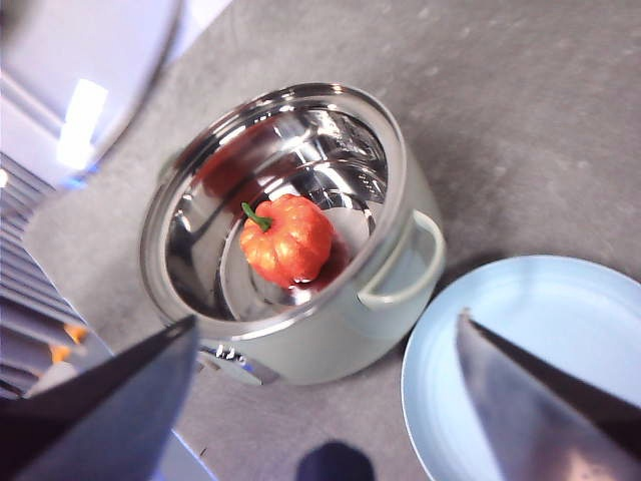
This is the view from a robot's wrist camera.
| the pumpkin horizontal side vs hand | Left |
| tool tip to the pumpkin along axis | 0.23 metres |
